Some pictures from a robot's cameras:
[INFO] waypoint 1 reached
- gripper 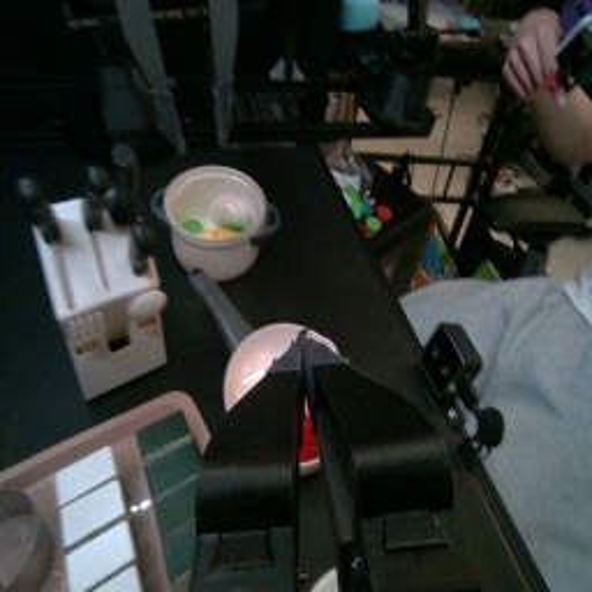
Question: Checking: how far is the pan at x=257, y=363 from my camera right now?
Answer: About 382 mm

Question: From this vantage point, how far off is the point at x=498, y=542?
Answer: About 315 mm

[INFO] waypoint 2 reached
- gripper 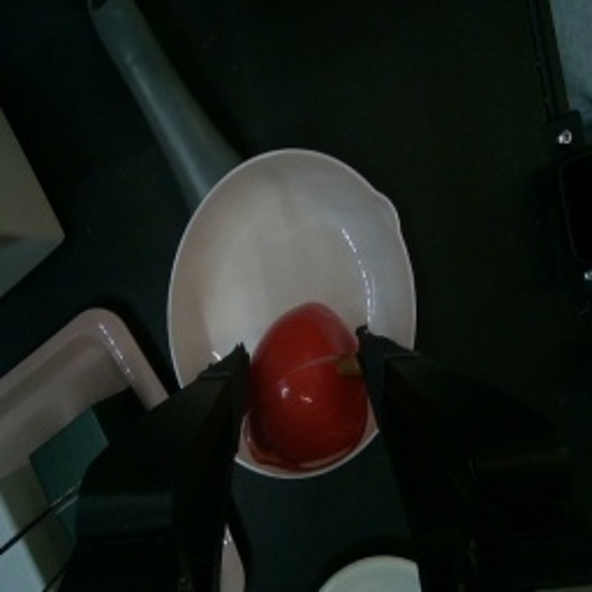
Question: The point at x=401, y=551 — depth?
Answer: About 227 mm

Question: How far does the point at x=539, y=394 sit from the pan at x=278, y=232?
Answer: About 185 mm

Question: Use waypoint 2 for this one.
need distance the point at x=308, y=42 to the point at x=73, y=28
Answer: About 145 mm

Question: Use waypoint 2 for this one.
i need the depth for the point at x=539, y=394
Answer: About 231 mm

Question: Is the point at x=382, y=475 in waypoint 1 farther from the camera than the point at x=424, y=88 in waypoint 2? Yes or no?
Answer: No

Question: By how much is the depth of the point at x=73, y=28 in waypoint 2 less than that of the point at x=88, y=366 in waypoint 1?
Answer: 101 mm

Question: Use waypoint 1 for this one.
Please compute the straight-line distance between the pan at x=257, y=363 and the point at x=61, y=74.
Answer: About 602 mm

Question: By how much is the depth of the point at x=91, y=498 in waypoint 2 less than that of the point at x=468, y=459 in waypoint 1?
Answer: 288 mm

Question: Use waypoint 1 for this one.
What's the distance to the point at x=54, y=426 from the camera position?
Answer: About 328 mm

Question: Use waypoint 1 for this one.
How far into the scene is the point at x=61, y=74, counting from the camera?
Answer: About 661 mm

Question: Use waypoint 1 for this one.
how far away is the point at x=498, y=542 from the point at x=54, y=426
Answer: About 406 mm

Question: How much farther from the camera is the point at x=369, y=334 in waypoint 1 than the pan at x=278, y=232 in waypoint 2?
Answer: 218 mm

